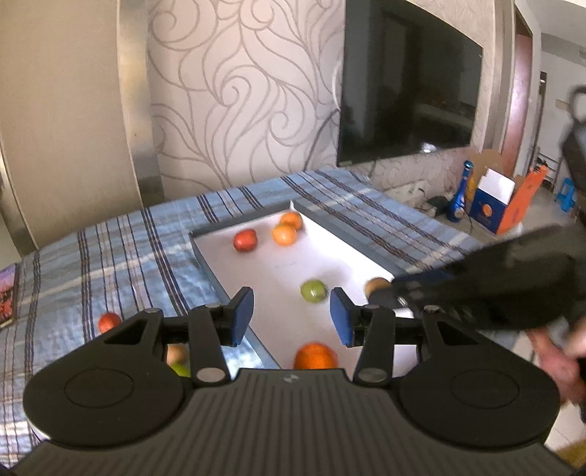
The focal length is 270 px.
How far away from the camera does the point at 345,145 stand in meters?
0.70

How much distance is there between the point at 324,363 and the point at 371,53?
28.22 inches

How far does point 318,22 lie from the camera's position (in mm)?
564

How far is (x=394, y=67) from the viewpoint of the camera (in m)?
0.66

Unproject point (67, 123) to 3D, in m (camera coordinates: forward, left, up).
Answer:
(0.355, 0.422, 0.201)

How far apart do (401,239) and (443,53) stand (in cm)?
82.8

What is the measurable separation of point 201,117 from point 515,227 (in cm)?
165.1

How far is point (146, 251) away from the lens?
377 millimetres

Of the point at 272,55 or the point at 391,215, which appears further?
the point at 272,55

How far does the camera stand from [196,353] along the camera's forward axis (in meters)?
0.07

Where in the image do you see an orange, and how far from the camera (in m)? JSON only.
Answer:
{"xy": [315, 357], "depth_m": 0.205}

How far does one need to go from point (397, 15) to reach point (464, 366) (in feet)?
2.84

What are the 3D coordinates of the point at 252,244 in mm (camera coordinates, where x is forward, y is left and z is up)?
(369, 53, -20)

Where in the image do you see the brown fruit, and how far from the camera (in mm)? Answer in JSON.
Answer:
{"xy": [376, 285], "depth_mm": 200}

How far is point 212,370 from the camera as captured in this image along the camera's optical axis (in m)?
0.06

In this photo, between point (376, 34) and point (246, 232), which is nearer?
point (246, 232)

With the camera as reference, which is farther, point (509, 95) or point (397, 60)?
point (509, 95)

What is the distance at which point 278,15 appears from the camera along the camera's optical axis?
1.669 ft

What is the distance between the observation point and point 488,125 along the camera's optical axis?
136.5cm

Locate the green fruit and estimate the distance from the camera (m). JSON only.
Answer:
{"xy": [313, 290], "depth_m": 0.287}
